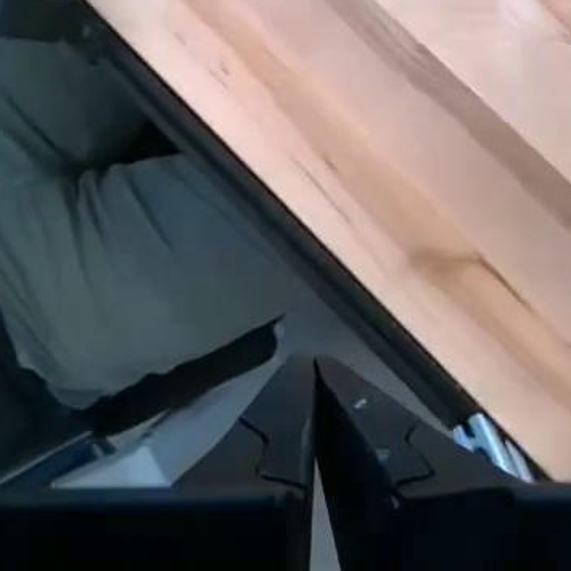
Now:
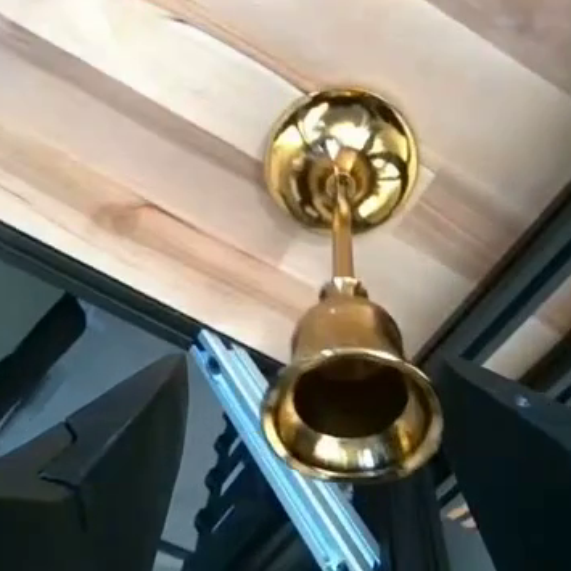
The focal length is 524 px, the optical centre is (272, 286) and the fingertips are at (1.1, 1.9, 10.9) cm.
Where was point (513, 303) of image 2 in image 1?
out of view
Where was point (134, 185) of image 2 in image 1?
[476, 240]
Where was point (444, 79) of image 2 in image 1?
out of view
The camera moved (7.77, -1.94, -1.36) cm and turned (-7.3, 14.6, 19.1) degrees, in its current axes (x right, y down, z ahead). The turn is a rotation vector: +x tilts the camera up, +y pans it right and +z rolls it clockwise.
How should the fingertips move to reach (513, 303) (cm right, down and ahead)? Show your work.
Same point in image 1: out of view, so can't triangulate
Depth ≈ 21.8 cm
Right of the camera = (x - centre x) × depth / focal length = (513 - 272) × 21.8 / 524 = 10.0 cm
Down from the camera = (y - centre y) × depth / focal length = (303 - 286) × 21.8 / 524 = 0.7 cm
From the fingertips = (right, down, depth) - fingertips = (10.0, 0.7, 21.8) - (1.1, 1.9, 10.9) = (8.9, -1.2, 10.9) cm
Would the fingertips close on that exact spot? no
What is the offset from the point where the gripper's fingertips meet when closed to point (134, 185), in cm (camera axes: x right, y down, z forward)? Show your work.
Same point in image 1: (476, 240)
Lens distortion: small
Corrected for the turn = (476, 240) rotated by (7.3, -14.6, -19.1) degrees = (303, 136)
Parallax in x = 303 - 134 = 169 px
Pixels from centre = 303 - 272 = 31 px
Depth = (focal length × move right - pixels from centre × move ahead) / parallax = (524 × 7.77 - 31 × (-1.36)) / 169 = (4071.48 - (-42.16)) / 169 = 4113.64 / 169 = 24.3 cm
Right of the camera = (x - centre x) × depth / focal length = (134 - 272) × 24.3 / 524 = -6.4 cm
Down from the camera = (y - centre y) × depth / focal length = (185 - 286) × 24.3 / 524 = -4.7 cm
From the fingertips = (right, down, depth) - fingertips = (-6.4, -4.7, 24.3) - (1.1, 1.9, 10.9) = (-7.5, -6.6, 13.4) cm
Would the fingertips close on that exact spot? no
